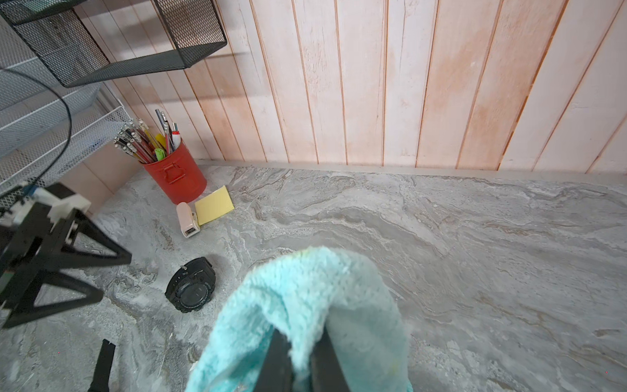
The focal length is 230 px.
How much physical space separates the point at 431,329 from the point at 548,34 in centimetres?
38.0

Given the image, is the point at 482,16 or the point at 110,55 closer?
the point at 482,16

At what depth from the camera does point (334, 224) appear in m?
0.415

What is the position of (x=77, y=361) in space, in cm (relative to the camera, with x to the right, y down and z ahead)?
(-35.7, 23.4, 33.8)

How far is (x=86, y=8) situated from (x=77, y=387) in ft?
2.218

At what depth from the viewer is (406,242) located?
36.7 cm

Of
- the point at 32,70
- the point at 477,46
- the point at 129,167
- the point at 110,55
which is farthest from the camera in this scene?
the point at 129,167

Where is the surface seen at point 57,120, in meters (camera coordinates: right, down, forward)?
(-0.591, -0.162, 0.501)

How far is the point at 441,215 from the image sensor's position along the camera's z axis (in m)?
0.386

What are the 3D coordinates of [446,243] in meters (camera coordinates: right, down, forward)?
(0.192, 0.065, 0.353)

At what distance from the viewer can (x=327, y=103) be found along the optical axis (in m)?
0.464

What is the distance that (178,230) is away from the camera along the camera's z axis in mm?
481

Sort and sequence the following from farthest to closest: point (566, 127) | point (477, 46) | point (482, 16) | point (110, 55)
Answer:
1. point (110, 55)
2. point (566, 127)
3. point (477, 46)
4. point (482, 16)

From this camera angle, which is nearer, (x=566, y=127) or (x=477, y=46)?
(x=477, y=46)

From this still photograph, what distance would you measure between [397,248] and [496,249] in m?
0.127

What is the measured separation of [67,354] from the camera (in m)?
0.348

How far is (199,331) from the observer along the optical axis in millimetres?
336

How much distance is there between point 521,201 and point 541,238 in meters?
0.063

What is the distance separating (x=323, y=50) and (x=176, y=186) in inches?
15.68

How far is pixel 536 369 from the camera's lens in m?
0.250

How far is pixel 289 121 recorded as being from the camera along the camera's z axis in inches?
20.34

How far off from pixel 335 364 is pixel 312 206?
38.9 cm

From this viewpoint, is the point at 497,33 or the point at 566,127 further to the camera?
the point at 566,127
